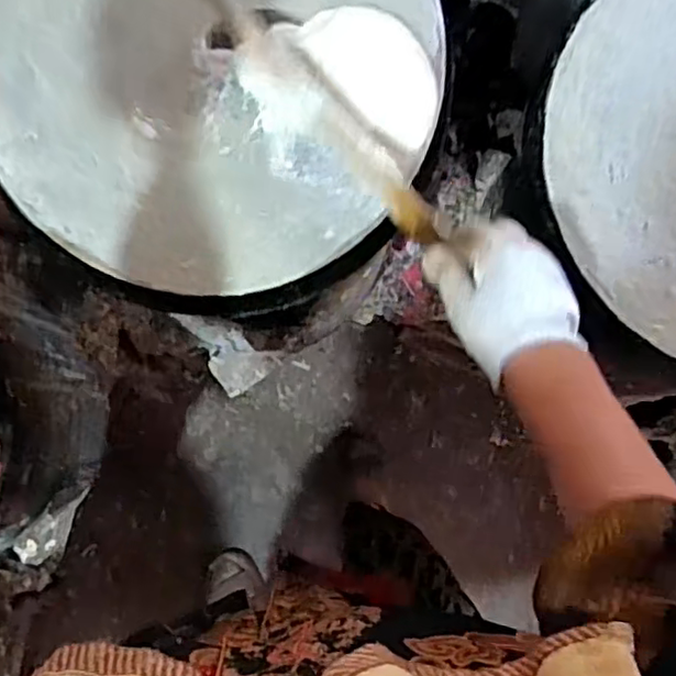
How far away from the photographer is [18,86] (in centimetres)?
58.1

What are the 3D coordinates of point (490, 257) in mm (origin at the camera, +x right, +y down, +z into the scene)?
(105, -50, 484)

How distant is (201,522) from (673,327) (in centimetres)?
94.6

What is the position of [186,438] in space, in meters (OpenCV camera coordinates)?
(-0.293, 0.200, 1.290)

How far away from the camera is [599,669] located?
0.756ft

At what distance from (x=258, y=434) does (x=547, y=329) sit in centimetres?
87.8

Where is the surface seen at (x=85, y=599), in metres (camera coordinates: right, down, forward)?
(-0.472, 0.489, 1.189)

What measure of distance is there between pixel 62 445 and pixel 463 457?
0.76 m

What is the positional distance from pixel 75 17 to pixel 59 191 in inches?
5.50

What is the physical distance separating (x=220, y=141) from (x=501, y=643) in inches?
16.97

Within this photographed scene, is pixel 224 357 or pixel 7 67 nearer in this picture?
pixel 7 67

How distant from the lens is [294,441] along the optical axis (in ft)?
4.21

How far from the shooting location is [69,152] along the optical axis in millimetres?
569

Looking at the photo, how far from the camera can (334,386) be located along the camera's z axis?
4.283 ft

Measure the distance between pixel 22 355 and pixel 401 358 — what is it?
2.551 ft

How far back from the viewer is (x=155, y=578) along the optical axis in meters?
1.23

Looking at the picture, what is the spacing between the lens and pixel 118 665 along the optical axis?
0.850 feet

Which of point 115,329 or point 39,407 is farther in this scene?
point 115,329

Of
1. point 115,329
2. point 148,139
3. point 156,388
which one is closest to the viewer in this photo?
point 148,139

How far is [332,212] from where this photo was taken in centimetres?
56.5

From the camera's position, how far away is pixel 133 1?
0.58 meters

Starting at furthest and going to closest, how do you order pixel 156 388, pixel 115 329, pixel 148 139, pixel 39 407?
pixel 156 388 → pixel 115 329 → pixel 39 407 → pixel 148 139
